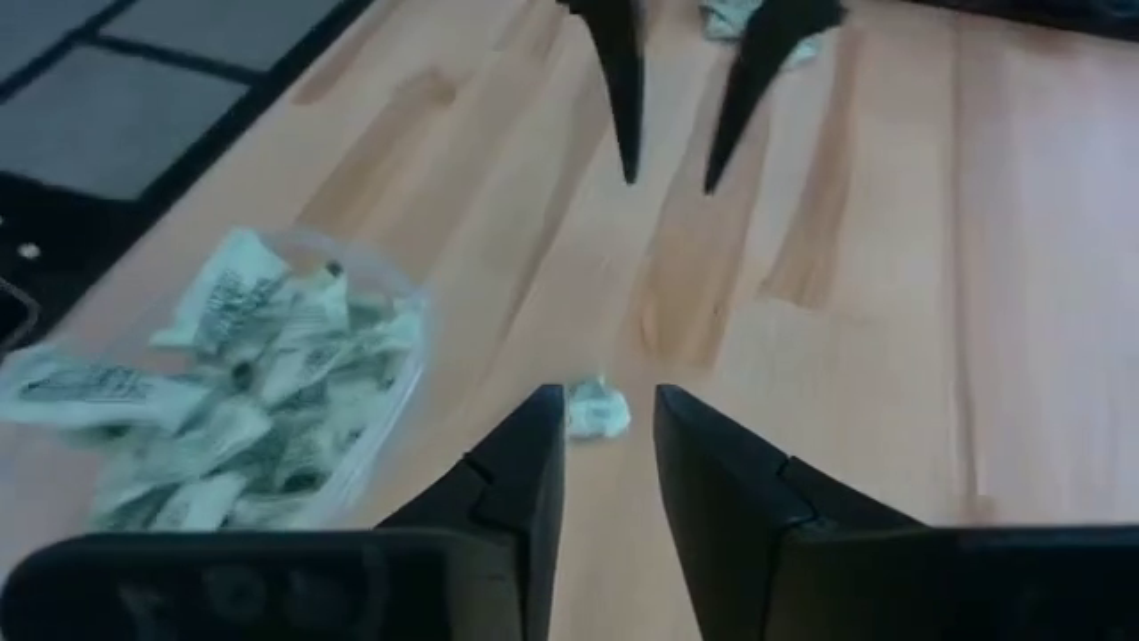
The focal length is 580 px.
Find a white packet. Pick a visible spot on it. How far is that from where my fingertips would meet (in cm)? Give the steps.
Where the fingertips would meet: pixel (620, 418), depth ≈ 10.9 cm
White packet: pixel (73, 394), depth ≈ 17.2 cm
Forward = object depth − fingertip depth = 17.2 − 10.9 = 6.3 cm
Right of the fingertips ≈ -15.7 cm
Down from the fingertips ≈ 0.4 cm
Total distance = √(forward² + right² + down²) = √(6.3² + (-15.7)² + 0.4²) = 16.9 cm
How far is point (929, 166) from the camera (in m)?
0.308
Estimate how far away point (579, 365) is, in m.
0.241
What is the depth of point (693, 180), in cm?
30.0
